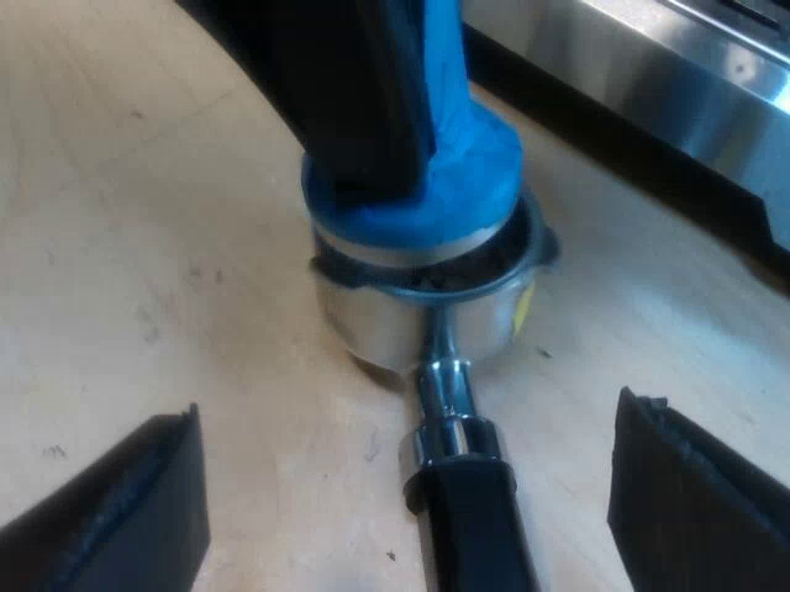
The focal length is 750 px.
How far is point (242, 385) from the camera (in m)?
0.20
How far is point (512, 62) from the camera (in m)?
0.27
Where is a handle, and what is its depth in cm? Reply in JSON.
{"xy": [462, 498], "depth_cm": 16.6}
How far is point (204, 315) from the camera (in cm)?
21.6
